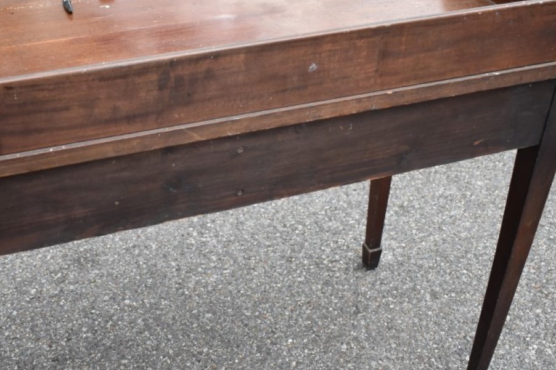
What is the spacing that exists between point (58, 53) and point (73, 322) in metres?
1.02

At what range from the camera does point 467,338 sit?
86.0 inches

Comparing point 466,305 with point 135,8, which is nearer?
point 135,8

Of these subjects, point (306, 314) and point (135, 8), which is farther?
point (306, 314)

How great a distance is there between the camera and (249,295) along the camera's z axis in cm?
227

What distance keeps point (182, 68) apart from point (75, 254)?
143 cm

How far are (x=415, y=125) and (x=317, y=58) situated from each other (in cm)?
28

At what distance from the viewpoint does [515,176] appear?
1642 mm

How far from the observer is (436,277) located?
239cm

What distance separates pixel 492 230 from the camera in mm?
2630

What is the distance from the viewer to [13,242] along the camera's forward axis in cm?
120

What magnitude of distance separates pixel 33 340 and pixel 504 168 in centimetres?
191

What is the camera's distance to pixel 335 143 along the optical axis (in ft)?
4.44

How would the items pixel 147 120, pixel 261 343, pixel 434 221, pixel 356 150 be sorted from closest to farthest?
pixel 147 120 → pixel 356 150 → pixel 261 343 → pixel 434 221

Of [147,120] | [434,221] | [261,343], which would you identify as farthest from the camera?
[434,221]

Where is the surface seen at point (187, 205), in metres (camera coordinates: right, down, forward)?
(-0.16, 0.04, 1.30)

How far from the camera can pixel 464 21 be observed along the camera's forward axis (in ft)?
4.34

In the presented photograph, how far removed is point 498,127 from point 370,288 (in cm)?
96

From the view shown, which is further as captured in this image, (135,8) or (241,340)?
(241,340)

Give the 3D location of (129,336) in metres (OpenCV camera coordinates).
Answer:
(-0.43, 0.44, 2.10)

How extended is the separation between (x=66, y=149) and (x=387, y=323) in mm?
1354

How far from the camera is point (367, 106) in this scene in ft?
4.30

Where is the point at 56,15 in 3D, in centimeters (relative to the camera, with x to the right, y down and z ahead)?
(-49, -38, 157)
